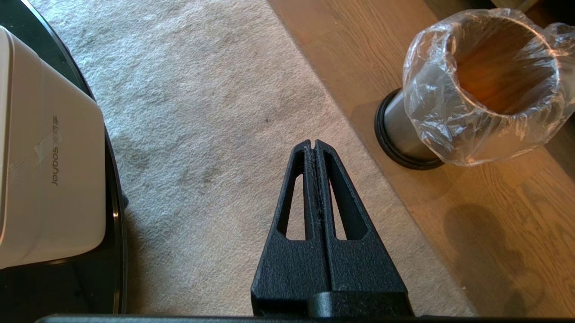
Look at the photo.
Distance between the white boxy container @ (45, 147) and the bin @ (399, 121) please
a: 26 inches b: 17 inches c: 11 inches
a
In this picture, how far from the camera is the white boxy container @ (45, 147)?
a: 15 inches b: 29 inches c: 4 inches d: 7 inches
d
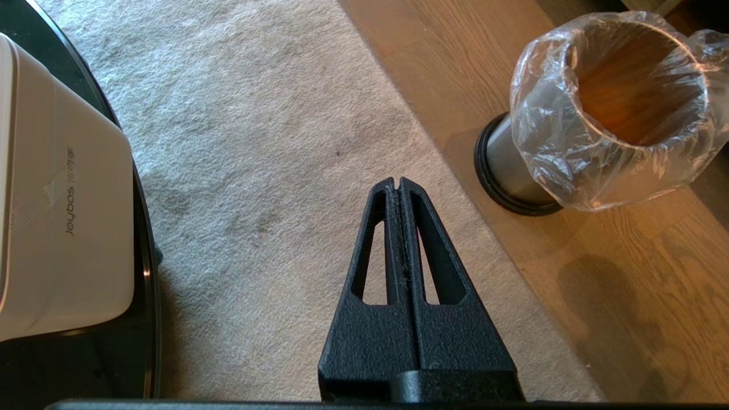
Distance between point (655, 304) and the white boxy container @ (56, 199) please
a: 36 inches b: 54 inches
a
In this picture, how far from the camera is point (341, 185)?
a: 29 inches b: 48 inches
a
